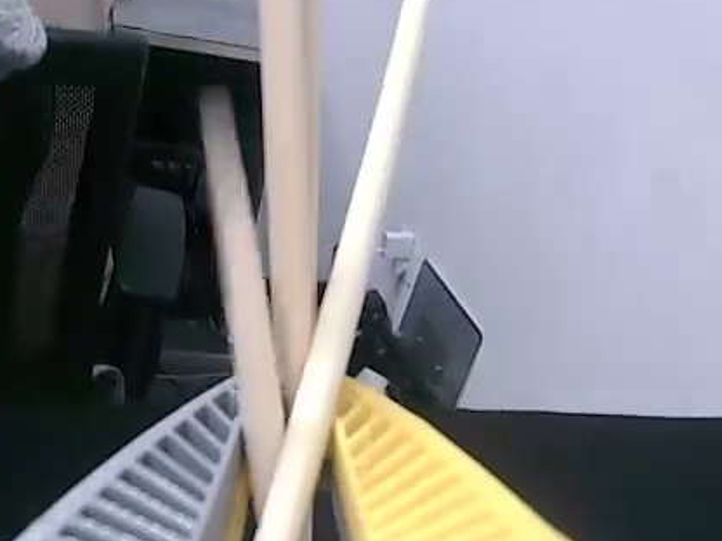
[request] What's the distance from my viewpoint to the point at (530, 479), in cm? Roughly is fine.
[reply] Roughly 63 centimeters.
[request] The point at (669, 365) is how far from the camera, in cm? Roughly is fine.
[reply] Roughly 93 centimeters.
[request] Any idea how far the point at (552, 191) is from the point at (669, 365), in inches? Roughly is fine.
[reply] Roughly 11 inches.
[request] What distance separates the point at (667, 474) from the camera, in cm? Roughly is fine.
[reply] Roughly 67 centimeters.
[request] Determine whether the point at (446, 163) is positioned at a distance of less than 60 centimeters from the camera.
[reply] No.
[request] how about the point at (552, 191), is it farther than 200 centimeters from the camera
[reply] No.
